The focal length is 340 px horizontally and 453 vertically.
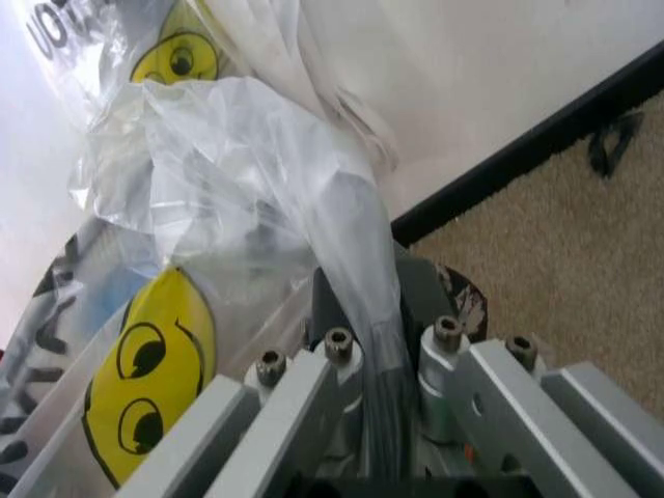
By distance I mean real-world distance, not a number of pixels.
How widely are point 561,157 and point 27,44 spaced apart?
2.125 ft

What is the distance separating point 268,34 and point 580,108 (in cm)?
40.6

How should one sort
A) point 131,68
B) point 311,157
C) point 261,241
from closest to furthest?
point 311,157, point 261,241, point 131,68

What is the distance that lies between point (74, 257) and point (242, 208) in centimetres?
11.1

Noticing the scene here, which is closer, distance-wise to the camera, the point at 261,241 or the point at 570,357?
the point at 261,241

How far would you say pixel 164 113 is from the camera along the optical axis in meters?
0.132

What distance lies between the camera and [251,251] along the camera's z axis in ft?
0.435

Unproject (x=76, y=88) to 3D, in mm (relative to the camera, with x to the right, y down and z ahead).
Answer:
(-267, -130, 355)

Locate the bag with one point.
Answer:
(358, 239)

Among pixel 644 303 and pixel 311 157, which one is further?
pixel 644 303

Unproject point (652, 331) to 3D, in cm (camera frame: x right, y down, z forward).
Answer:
(32.1, 5.9, 33.0)

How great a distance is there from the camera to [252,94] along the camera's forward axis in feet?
0.401

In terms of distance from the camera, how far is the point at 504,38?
0.375m

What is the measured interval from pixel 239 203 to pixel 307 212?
3.8 centimetres

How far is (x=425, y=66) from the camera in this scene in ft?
1.286

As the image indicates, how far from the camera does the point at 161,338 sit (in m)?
0.142

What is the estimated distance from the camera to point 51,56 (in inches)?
13.49

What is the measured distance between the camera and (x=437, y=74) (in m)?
0.398
